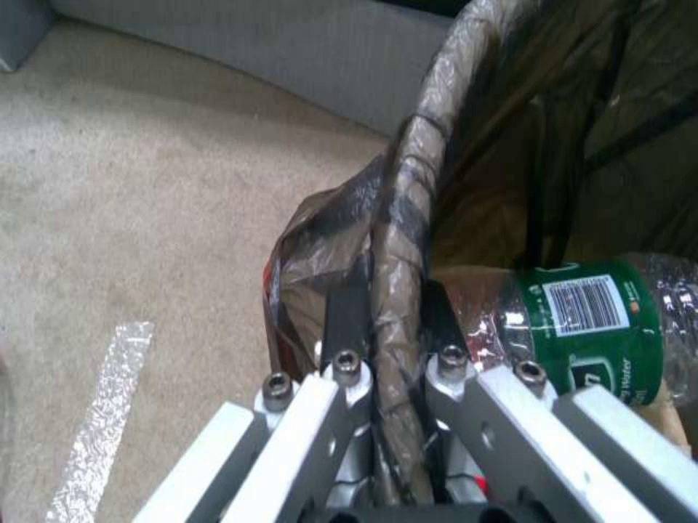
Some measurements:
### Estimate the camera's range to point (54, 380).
It's roughly 419 millimetres from the lens.

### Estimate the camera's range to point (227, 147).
It's roughly 597 millimetres from the lens.

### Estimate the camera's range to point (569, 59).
It's roughly 187 millimetres from the lens.

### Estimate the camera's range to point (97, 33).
It's roughly 683 millimetres from the lens.

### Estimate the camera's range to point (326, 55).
It's roughly 594 millimetres from the lens.

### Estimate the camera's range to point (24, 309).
It's roughly 446 millimetres from the lens.

